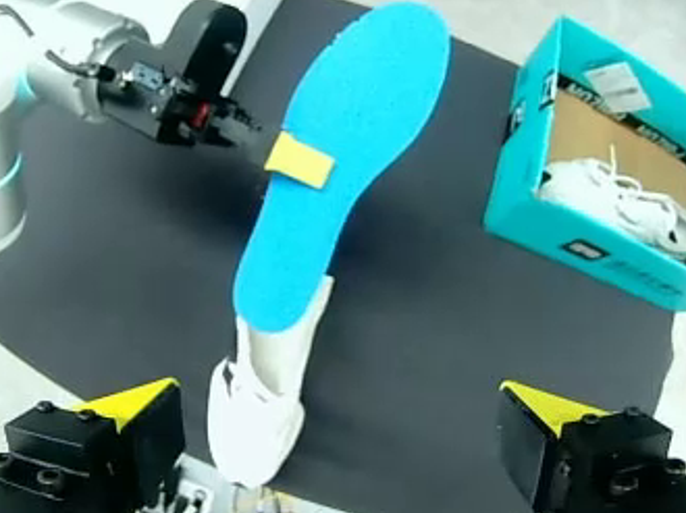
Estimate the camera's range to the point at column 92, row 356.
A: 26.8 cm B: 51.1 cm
B

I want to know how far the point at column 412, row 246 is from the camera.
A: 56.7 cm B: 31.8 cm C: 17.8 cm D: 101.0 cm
A

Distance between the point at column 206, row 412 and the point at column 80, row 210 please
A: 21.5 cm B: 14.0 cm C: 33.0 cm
C

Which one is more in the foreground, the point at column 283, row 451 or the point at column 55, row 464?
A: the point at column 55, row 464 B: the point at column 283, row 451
A

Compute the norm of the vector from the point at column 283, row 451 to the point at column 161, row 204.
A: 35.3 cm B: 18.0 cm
A

